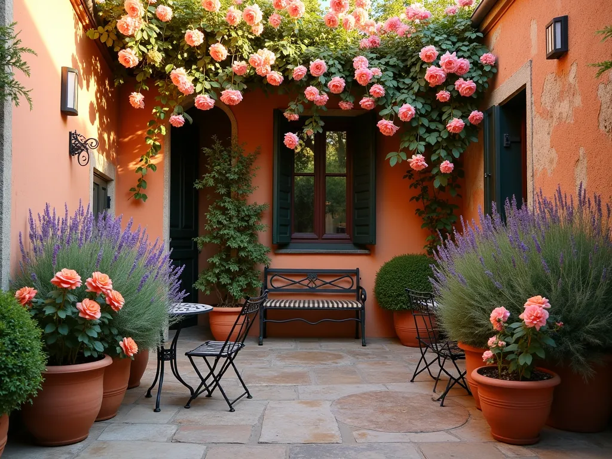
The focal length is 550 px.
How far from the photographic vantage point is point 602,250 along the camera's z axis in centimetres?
330

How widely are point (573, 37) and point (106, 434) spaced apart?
13.9 ft

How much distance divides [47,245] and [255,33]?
340 cm

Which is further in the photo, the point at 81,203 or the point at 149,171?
the point at 149,171

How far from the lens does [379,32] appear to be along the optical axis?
253 inches

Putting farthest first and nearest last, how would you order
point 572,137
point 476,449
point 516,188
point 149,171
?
point 149,171 > point 516,188 > point 572,137 > point 476,449

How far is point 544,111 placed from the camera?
461cm

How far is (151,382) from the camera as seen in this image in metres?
4.60

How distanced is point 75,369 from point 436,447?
2045 mm

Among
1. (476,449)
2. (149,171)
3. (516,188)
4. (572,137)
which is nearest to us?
(476,449)

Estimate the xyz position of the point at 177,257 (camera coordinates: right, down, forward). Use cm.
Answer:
(-172, 38, 740)

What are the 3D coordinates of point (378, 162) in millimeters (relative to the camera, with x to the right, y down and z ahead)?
(944, -866, 7148)

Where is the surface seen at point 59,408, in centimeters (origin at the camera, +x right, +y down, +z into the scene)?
(-134, 98, 300)

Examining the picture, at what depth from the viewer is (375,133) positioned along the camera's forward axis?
6934 mm

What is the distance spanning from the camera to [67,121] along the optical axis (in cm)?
454

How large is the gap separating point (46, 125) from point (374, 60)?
12.2ft

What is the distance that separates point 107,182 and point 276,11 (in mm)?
2789

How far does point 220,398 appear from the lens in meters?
4.12

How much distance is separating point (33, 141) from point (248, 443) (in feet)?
7.99

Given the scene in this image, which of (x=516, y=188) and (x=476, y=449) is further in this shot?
(x=516, y=188)

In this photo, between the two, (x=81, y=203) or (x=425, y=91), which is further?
(x=425, y=91)

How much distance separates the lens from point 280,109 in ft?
22.7

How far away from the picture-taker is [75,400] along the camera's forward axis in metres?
3.05
